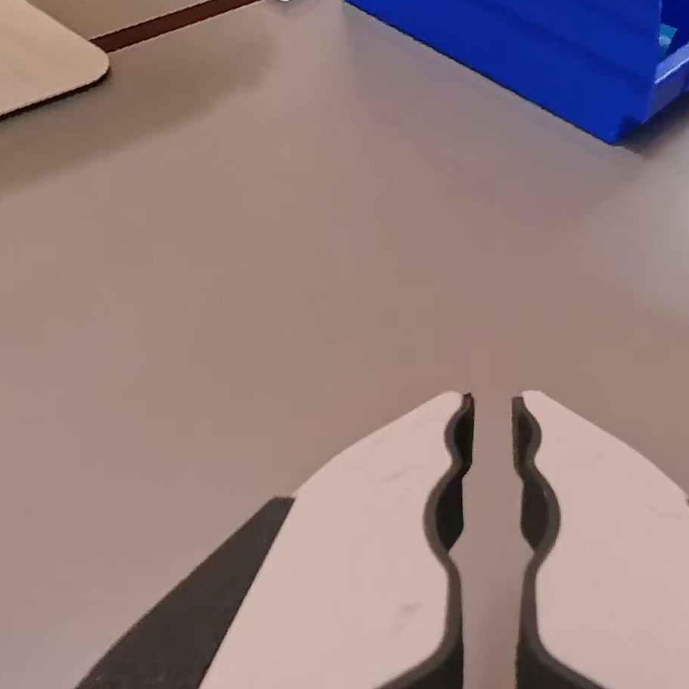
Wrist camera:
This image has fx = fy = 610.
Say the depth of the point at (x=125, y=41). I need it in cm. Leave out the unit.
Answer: 51.0
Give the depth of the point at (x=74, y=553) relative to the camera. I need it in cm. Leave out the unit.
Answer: 25.4
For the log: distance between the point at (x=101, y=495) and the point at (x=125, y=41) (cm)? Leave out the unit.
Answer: 35.6
